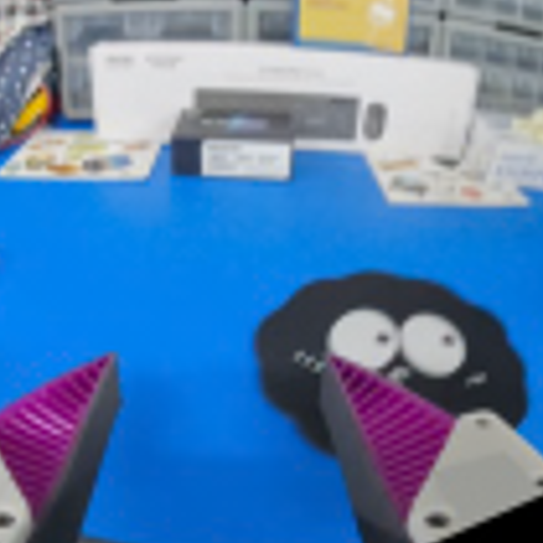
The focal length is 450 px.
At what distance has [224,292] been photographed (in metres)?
0.381

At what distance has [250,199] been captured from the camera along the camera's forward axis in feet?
1.650

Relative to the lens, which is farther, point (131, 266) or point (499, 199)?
point (499, 199)

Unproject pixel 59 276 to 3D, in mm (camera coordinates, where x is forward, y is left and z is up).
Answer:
(373, 187, -10)

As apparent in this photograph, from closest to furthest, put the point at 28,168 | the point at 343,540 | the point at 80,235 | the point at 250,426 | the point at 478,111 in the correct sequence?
the point at 343,540 → the point at 250,426 → the point at 80,235 → the point at 28,168 → the point at 478,111

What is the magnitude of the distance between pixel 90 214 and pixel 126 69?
222mm

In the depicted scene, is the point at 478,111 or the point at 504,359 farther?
the point at 478,111

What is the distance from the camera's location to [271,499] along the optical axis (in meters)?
0.242

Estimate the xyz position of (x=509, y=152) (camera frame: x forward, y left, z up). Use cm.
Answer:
(53.3, -32.5, 14.2)

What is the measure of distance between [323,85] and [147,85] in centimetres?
23.6

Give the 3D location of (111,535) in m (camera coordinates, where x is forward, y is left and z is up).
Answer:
(0.210, 0.081, -0.154)

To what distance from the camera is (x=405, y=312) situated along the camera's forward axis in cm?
36.8

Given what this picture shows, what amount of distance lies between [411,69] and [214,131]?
0.908 ft

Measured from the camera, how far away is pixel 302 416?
287mm

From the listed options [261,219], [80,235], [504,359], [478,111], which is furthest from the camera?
[478,111]

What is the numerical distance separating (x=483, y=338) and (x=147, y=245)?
0.317 meters

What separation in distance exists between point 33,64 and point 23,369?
484 mm

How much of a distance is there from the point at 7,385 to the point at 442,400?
0.998ft

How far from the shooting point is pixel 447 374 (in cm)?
31.7

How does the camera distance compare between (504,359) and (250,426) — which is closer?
(250,426)

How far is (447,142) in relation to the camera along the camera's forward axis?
607 millimetres

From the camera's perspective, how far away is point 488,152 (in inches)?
21.58

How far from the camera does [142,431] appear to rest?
270 millimetres
